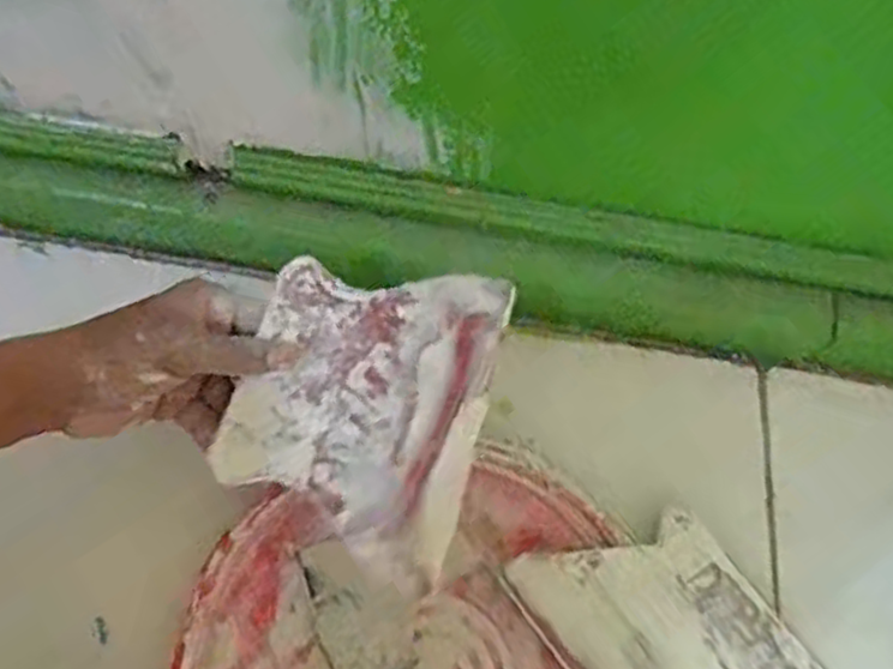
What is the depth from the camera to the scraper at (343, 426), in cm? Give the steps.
Opposite edges: (483, 277), (402, 595)
Real size across the line of sight ≈ 18.0 cm
Apparent size = √((483 - 402)² + (595 - 277)²) = 328 px
Focal length ≈ 840 px
Depth = focal length · real size / apparent size = 840 · 18.0 / 328 = 46.1 cm
